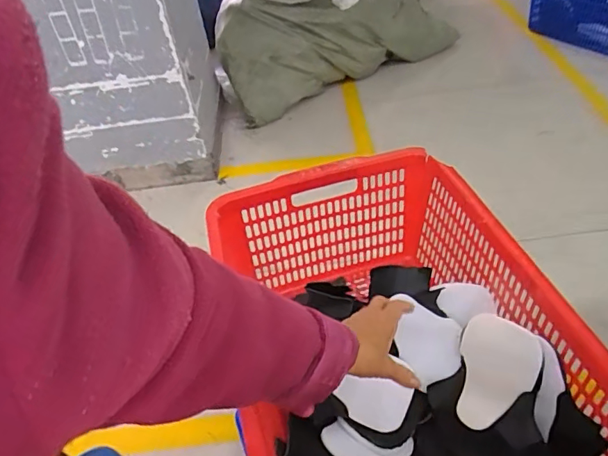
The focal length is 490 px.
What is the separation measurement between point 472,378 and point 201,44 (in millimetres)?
1262

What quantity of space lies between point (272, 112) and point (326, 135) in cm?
19.9

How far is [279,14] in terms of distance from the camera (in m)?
1.58

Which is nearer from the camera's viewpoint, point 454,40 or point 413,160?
point 413,160

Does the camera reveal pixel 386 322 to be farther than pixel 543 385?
No

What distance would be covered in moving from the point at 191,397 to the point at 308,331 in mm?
144

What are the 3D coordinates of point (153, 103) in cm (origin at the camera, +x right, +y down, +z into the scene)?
(-42.5, -35.3, 137.9)

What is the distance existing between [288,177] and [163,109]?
0.75m

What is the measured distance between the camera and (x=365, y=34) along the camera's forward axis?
1.64 meters

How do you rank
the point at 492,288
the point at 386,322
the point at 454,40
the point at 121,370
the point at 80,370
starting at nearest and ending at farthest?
the point at 80,370, the point at 121,370, the point at 386,322, the point at 492,288, the point at 454,40

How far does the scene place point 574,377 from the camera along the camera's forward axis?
1.858ft

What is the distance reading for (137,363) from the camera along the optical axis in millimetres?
213

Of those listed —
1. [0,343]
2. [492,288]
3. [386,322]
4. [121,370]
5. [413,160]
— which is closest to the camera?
[0,343]

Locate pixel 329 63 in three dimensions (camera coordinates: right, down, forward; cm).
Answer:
(9.0, -57.0, 167.9)

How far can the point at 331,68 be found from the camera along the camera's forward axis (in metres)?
1.69

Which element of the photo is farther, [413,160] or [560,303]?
[413,160]

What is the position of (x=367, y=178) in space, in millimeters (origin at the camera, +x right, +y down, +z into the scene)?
(107, -84, 813)

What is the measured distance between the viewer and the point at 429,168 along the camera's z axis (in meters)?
0.79

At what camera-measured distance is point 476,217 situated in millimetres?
713

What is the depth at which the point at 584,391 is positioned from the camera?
552 mm

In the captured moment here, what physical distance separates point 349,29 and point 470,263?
3.698 feet

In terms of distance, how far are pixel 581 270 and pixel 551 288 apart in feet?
2.22

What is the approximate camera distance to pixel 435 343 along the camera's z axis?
68.2 centimetres
